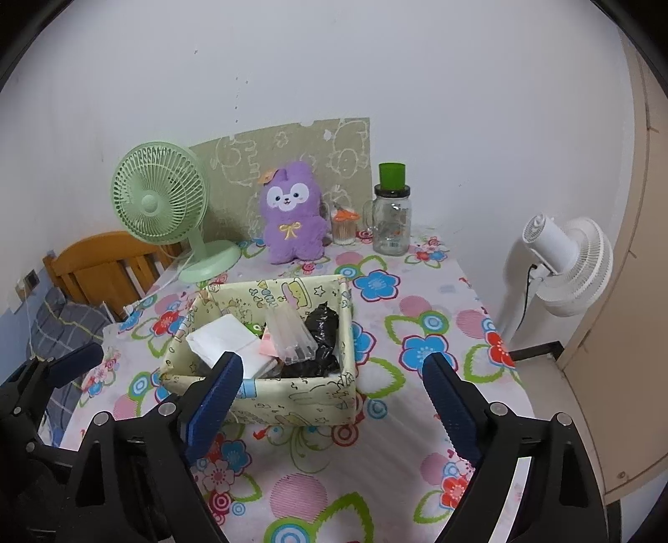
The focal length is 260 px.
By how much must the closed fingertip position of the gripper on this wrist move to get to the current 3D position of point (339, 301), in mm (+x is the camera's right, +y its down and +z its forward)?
(7, -19, 162)

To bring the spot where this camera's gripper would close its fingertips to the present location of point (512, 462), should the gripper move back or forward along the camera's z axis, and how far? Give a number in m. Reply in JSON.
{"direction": "back", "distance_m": 0.085}

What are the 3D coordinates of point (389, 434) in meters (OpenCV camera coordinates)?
(0.061, 0.158, 0.237)

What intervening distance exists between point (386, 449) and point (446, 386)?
189 mm

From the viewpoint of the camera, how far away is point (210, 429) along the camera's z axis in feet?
0.233

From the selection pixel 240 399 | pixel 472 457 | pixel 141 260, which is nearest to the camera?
pixel 472 457

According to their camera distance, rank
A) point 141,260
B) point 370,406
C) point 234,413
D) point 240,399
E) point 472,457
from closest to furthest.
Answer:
point 472,457
point 240,399
point 234,413
point 370,406
point 141,260

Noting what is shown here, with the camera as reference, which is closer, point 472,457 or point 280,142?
point 472,457

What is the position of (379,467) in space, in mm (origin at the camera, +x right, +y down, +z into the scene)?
(48, 181, 208)

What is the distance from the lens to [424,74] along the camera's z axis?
0.396 metres

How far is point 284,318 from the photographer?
0.285m

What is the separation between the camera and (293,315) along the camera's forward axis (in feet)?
0.944

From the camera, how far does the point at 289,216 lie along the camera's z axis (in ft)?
1.639

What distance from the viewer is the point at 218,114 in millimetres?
460

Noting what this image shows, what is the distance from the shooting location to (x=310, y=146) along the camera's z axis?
51.9 cm

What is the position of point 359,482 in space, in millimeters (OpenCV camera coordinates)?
(27, 192, 197)

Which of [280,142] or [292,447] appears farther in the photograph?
[280,142]

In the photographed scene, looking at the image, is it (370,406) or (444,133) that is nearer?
(370,406)

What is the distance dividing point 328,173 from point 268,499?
0.605 metres

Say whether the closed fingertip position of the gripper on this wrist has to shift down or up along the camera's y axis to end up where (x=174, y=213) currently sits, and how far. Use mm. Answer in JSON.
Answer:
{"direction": "up", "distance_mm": 168}

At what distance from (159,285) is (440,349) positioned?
607 millimetres

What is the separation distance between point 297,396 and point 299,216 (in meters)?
0.381

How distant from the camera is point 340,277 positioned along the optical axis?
1.022 ft

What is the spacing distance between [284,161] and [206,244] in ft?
0.949

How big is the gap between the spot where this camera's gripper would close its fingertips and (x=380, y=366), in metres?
0.203

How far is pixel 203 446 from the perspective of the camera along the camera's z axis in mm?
64

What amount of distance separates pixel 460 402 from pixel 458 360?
0.867 feet
